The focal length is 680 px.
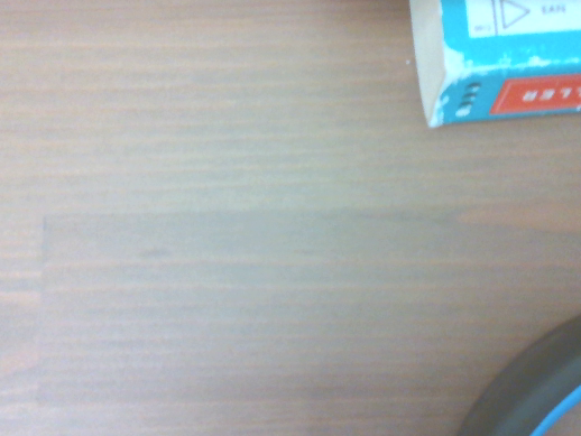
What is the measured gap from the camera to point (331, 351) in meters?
0.194

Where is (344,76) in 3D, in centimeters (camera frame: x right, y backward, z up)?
(1.6, -20.4, 4.3)

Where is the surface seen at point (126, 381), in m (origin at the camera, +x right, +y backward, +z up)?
(-0.047, -0.199, -0.047)

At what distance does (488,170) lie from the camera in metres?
0.201

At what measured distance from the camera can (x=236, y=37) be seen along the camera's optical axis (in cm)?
20.3

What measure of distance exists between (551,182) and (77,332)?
0.145 m

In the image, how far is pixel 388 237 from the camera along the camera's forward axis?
19.8 centimetres

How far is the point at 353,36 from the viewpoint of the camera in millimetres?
205

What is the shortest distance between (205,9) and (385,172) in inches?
2.89

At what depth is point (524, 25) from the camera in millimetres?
166

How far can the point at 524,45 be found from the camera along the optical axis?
16.6cm

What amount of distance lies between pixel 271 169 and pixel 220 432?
0.250ft

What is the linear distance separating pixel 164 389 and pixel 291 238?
5.6cm

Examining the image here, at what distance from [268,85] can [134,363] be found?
90 mm

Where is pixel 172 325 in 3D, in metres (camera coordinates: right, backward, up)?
(-0.034, -0.199, -0.031)

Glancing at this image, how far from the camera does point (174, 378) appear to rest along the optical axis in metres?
0.199

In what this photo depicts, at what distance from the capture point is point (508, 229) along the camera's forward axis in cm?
19.9

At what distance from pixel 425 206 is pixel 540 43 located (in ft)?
0.185
